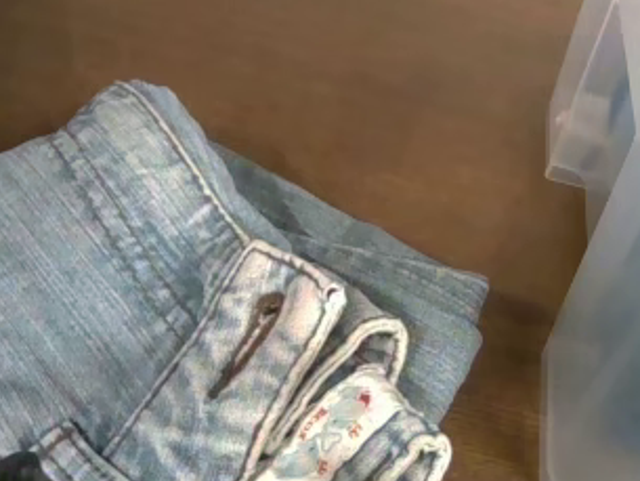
Depth to the point at (34, 368), please. Give it in mm.
192
Report the depth value at the point at (231, 26). Give it in mm.
381
What is the distance between the camera and the point at (168, 116) (mm)?
235
Distance from camera to the point at (233, 442): does it exceed 400 mm? Answer yes or no.
No.
Taking the point at (601, 471) as the closer one, how much farther is the point at (550, 427) (mm)?
34
What distance separates the point at (349, 416) from the camera (mm)?
166
